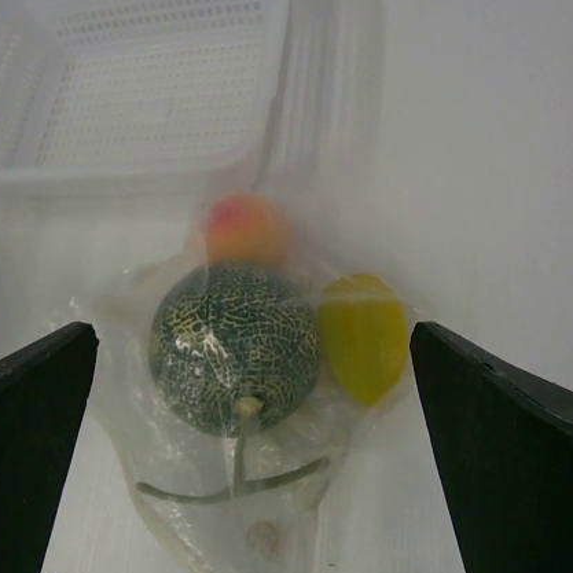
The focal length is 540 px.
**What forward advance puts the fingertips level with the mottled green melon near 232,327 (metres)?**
0.100m

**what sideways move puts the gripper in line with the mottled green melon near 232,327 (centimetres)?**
1.6cm left

